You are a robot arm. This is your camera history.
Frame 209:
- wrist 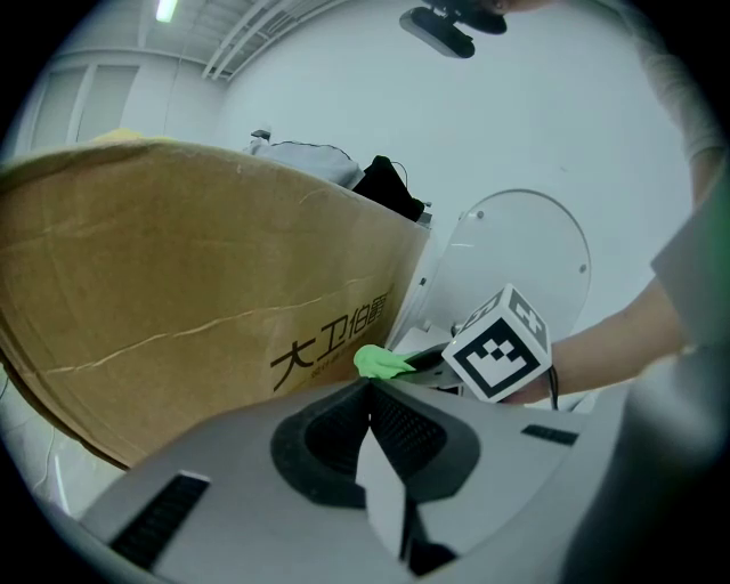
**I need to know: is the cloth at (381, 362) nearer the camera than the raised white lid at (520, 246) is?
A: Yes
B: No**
A

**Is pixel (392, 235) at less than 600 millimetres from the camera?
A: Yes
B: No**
A

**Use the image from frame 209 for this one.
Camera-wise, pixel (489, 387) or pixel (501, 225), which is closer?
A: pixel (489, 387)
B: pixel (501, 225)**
A

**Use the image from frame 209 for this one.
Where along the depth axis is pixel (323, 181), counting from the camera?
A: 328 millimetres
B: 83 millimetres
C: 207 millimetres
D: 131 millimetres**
D

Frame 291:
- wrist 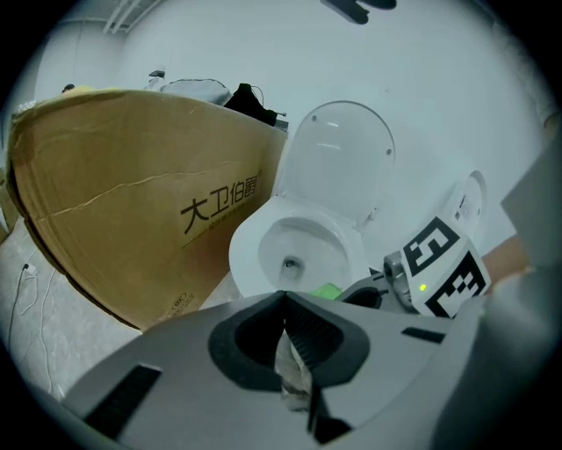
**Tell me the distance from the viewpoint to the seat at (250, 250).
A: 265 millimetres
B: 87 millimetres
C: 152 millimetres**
A

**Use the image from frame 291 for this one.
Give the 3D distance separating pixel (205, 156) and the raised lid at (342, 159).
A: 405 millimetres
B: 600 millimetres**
A

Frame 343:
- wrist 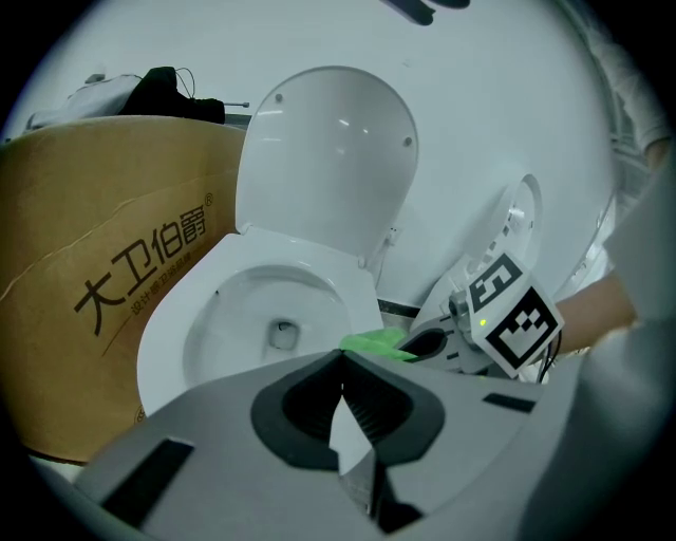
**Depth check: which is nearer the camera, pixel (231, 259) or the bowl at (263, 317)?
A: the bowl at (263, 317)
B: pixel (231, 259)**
B

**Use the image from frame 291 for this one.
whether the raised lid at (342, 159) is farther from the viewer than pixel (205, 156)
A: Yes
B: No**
A

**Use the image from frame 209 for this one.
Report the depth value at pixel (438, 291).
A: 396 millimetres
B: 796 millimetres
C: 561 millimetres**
A

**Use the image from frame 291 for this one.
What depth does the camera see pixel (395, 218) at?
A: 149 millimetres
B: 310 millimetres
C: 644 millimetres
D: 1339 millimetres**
C

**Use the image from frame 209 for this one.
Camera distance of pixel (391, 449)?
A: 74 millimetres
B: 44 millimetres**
A

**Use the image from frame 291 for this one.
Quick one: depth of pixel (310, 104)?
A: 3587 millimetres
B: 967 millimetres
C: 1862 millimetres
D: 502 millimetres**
D

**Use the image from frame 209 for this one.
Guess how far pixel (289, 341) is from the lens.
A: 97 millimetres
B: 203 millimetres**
B

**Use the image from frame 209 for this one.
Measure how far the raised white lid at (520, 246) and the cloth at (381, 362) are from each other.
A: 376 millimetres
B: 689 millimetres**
A

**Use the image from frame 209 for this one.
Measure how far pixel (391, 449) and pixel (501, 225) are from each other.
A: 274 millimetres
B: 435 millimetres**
B

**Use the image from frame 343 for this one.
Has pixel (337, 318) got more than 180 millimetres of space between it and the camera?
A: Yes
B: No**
A

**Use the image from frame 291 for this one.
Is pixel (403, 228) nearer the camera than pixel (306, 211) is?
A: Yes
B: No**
B

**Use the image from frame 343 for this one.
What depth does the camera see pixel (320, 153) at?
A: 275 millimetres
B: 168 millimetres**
A

